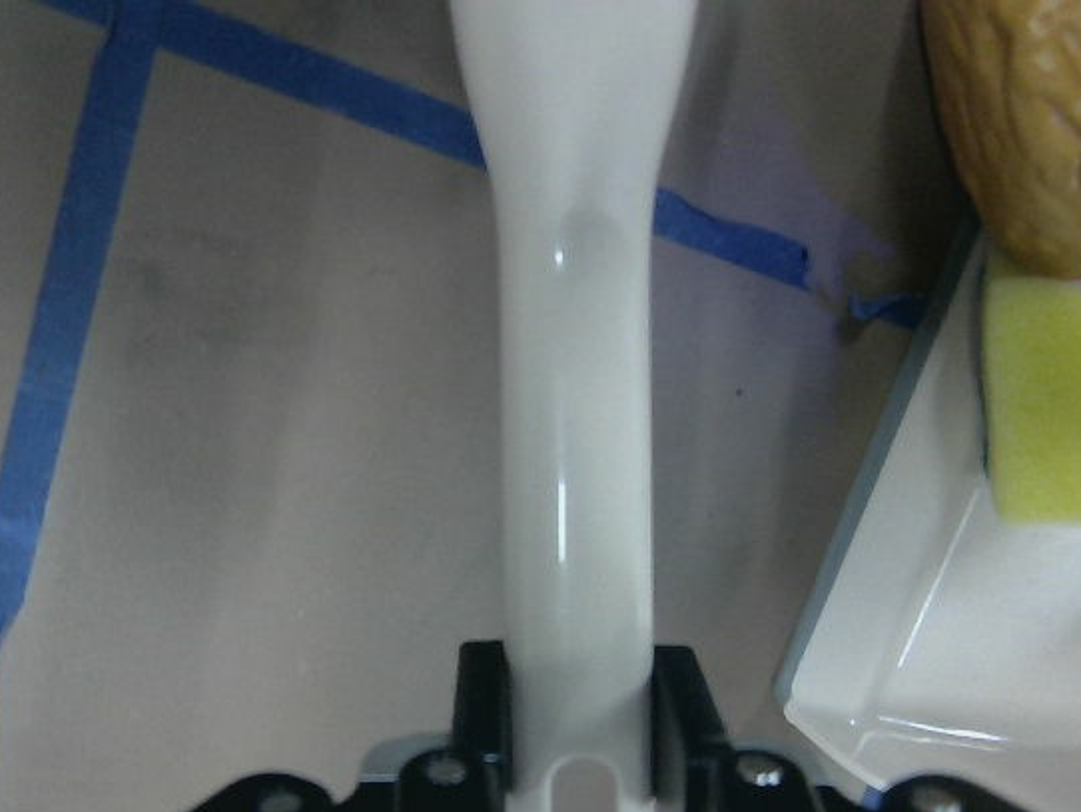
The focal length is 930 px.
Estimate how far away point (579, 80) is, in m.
0.135
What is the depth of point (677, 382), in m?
0.227
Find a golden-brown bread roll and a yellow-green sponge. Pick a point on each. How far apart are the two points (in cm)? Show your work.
Golden-brown bread roll: pixel (1030, 74), depth ≈ 18.7 cm
Yellow-green sponge: pixel (1058, 344), depth ≈ 21.8 cm
Difference across the image ≈ 5.5 cm
Depth difference = 21.8 - 18.7 = 3.1 cm
Total distance = √(difference across the image² + depth difference²) = √(5.5² + 3.1²) = 6.3 cm
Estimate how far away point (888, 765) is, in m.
0.271
